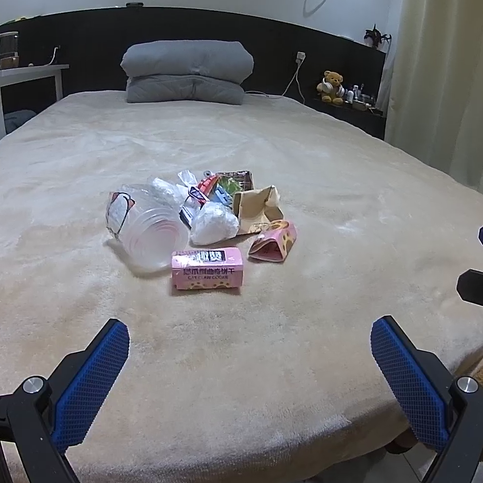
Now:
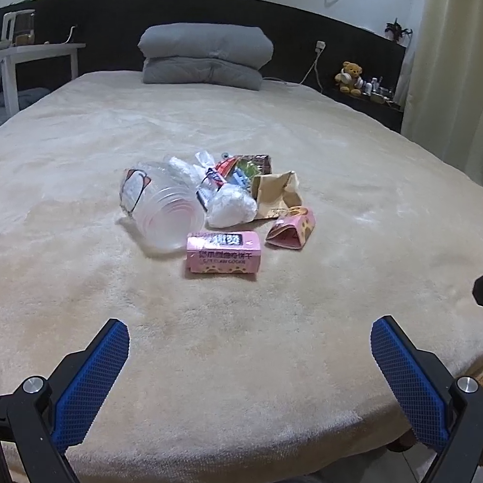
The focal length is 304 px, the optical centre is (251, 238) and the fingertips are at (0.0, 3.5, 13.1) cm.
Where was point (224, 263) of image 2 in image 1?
[208, 279]
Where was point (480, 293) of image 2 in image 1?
[464, 289]
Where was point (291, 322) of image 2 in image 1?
[276, 332]
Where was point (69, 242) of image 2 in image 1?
[59, 266]
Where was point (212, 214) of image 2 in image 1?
[195, 233]
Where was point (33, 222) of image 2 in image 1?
[24, 247]
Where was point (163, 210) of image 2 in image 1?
[148, 231]
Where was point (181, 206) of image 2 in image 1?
[164, 226]
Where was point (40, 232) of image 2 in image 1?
[31, 256]
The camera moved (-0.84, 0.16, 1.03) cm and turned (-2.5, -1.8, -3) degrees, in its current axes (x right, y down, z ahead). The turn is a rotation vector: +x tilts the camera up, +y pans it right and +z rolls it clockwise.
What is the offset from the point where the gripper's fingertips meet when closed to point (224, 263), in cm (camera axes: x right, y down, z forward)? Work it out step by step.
In image 1: (208, 279)
Lens distortion: small
With the camera's turn undone = (208, 279) rotated by (2.5, 1.8, 3) degrees = (216, 263)
Parallax in x = 216 − 224 = -8 px, too small to triangulate
Estimated depth ≈ 26.2 cm
Right of the camera = (x − centre x) × depth ÷ focal length = (224 − 251) × 26.2 ÷ 304 = -2.3 cm
Down from the camera = (y − centre y) × depth ÷ focal length = (263 − 238) × 26.2 ÷ 304 = 2.2 cm
Offset = (right, down, depth) − fingertips = (-2.3, 2.2, 26.2) − (0.0, 3.5, 13.1) = (-2.3, -1.3, 13.1) cm
Between the fingers? no
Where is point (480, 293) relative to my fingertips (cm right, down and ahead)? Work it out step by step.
In image 1: (464, 289)
Lens distortion: too large to triangulate
Estimated depth ≈ 13.2 cm
Right of the camera ≈ 12.7 cm
Down from the camera ≈ 3.0 cm
Offset = (right, down, depth) − fingertips = (12.7, 3.0, 13.2) − (0.0, 3.5, 13.1) = (12.7, -0.5, 0.1) cm
Between the fingers? no
